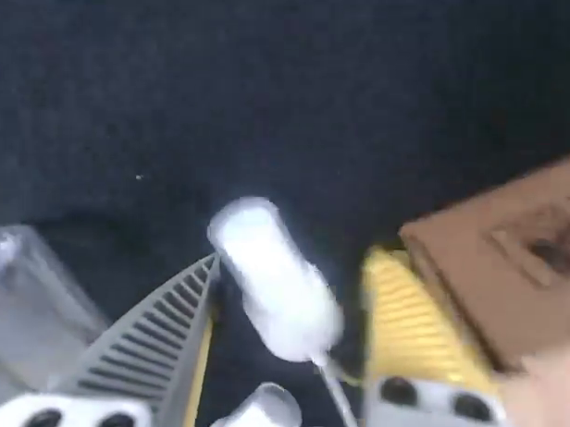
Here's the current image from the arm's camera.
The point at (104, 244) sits 4.6 in from the camera.
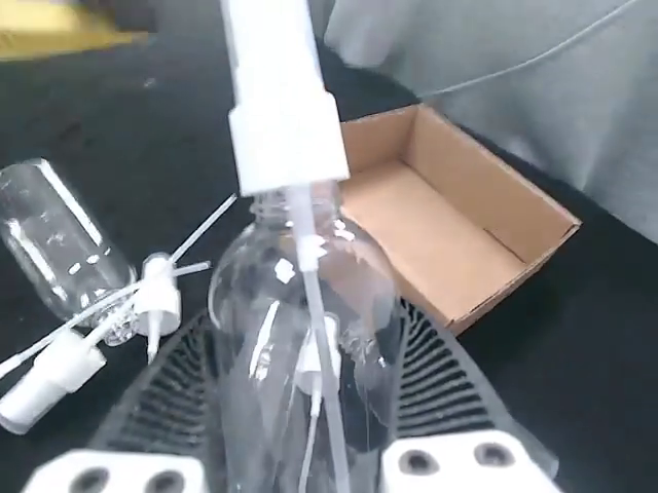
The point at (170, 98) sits 15.1 in from the camera.
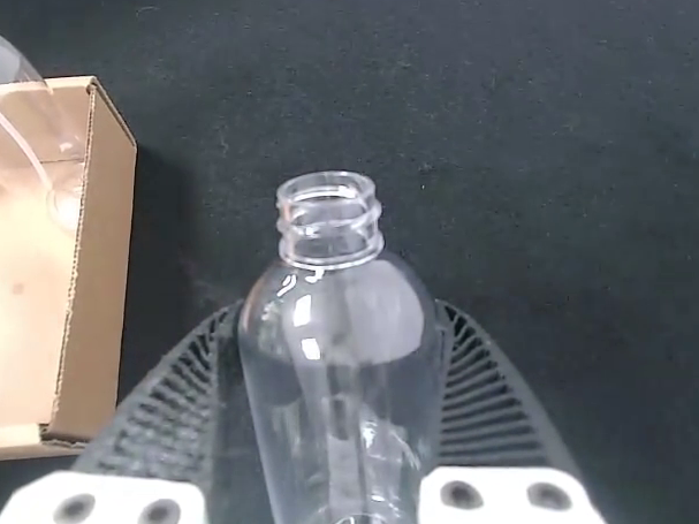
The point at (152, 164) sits 10.1 in from the camera.
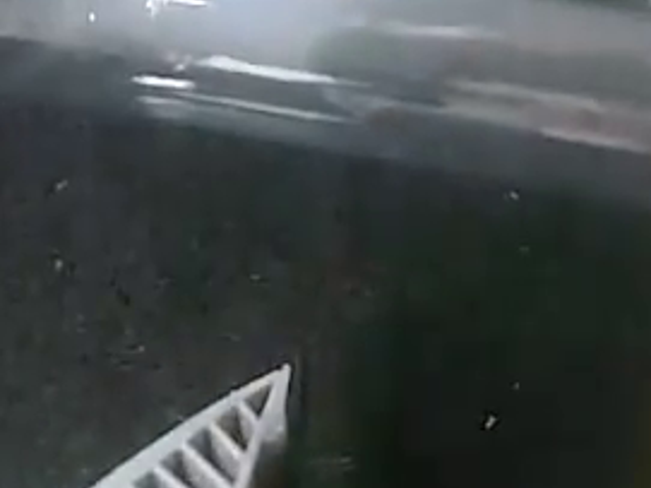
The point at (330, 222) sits 5.5 in from the camera.
